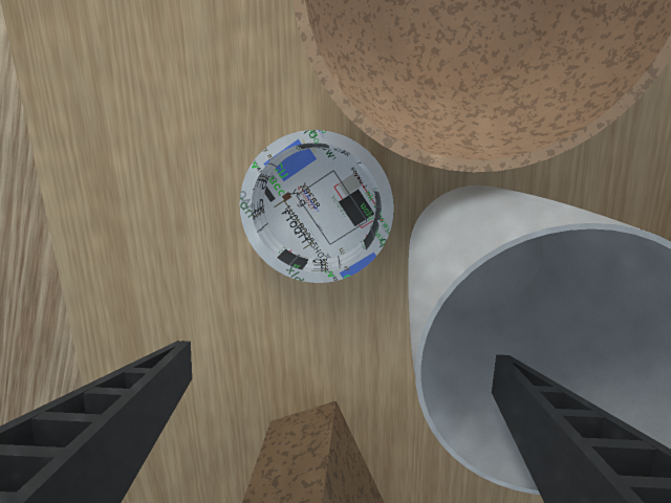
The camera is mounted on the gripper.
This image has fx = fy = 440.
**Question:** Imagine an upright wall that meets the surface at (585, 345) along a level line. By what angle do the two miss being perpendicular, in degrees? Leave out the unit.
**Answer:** 86

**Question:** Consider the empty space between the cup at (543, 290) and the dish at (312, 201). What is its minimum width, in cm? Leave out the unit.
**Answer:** 0.9

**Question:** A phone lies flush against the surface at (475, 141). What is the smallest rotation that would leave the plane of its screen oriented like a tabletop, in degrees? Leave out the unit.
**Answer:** 65

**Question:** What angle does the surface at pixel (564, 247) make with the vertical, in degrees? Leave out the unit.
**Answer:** 5

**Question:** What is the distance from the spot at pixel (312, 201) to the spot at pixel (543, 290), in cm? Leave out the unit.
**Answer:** 10.0

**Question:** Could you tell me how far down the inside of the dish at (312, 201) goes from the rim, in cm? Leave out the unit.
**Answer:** 1.1

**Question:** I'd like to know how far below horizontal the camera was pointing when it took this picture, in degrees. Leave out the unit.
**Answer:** 73

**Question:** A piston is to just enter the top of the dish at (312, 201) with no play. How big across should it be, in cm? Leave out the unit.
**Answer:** 5.3

